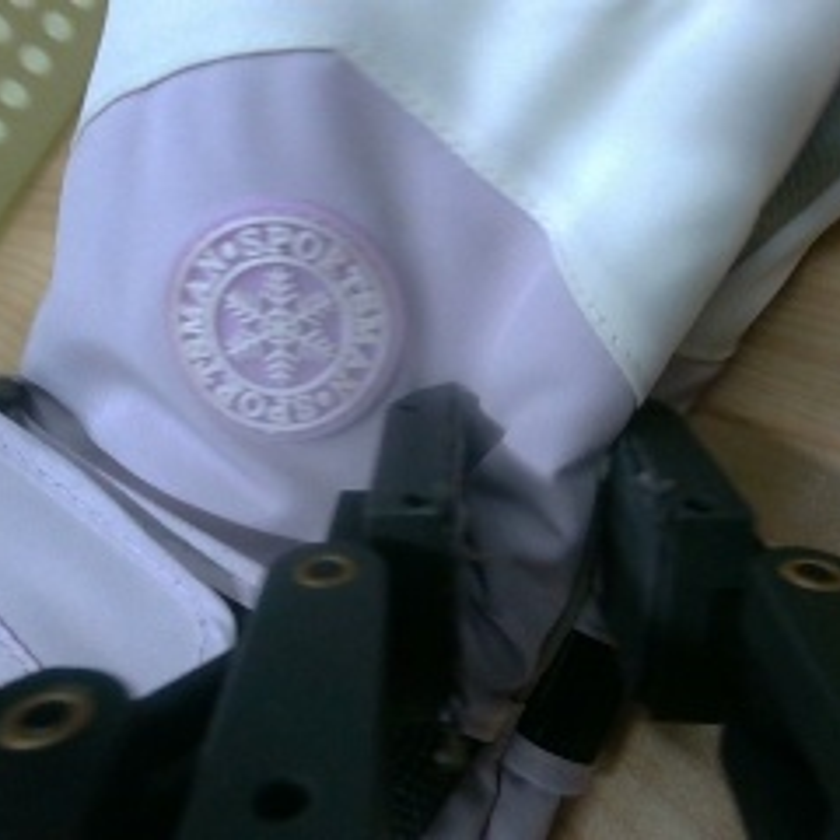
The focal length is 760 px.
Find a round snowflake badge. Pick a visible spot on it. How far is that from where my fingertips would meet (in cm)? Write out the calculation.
Where the fingertips would meet: pixel (510, 463), depth ≈ 11.2 cm
Round snowflake badge: pixel (285, 295), depth ≈ 9.1 cm
Ahead = object depth − fingertip depth = 9.1 − 11.2 = -2.1 cm
Right of the fingertips ≈ -2.9 cm
Down from the fingertips ≈ -2.1 cm
Distance = √(ahead² + right² + down²) = √((-2.1)² + (-2.9)² + (-2.1)²) = 4.2 cm
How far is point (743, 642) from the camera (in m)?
0.071
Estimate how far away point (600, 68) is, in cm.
9.3
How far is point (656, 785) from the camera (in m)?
0.104
